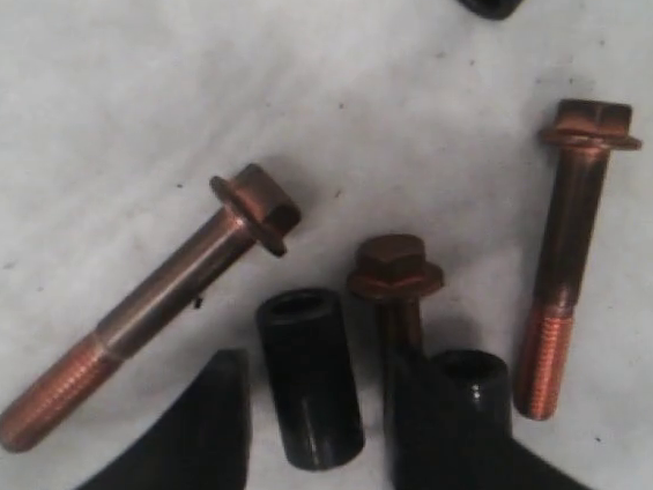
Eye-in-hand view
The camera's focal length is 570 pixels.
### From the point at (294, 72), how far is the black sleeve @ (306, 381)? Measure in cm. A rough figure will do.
Roughly 6 centimeters.

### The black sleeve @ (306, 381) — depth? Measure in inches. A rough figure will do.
Roughly 4 inches.

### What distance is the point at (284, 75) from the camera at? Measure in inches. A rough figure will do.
Roughly 4 inches.

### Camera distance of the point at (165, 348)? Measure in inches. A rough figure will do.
Roughly 5 inches.

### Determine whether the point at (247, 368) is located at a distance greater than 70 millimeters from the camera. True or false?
True.

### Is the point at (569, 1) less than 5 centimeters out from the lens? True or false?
False.

